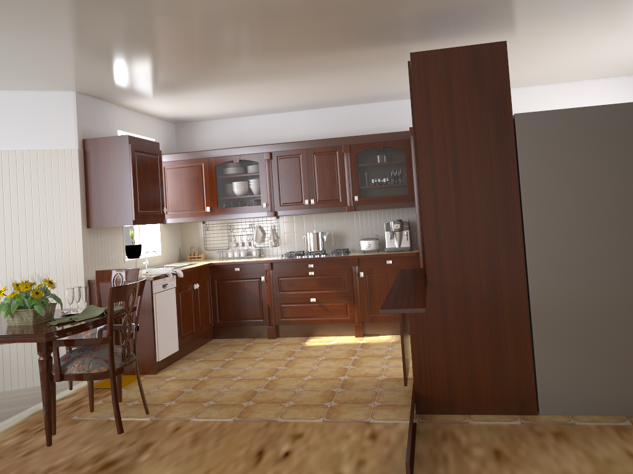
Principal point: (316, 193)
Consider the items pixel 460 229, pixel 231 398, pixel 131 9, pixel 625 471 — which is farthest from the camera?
pixel 231 398

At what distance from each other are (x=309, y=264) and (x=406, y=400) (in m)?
2.23

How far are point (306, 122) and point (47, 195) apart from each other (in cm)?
283

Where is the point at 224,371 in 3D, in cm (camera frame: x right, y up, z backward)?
(-76, -147, -451)

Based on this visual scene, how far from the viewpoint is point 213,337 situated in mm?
5797

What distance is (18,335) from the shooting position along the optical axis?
2.64 meters

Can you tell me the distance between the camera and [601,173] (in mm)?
3106

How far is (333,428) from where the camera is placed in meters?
3.18

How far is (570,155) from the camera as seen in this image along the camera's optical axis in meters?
3.14

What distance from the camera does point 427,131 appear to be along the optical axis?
331 centimetres

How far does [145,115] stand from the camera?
5881mm

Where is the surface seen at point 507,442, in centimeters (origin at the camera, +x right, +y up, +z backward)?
(99, -129, -283)

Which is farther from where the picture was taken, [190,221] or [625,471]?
[190,221]

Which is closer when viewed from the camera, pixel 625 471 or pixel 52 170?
pixel 625 471

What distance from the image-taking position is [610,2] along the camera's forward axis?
343 centimetres

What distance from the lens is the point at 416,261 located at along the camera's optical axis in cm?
536

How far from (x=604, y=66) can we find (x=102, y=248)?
4.92 meters

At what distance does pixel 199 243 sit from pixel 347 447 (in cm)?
394

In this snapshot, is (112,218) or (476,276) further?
(112,218)

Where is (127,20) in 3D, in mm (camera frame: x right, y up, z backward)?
(-1101, 1012, -3186)

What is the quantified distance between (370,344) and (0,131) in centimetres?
370

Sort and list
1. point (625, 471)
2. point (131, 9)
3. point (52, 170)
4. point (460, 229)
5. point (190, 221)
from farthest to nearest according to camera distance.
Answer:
point (190, 221) → point (52, 170) → point (460, 229) → point (131, 9) → point (625, 471)

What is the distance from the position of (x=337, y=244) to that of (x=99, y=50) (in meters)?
3.33
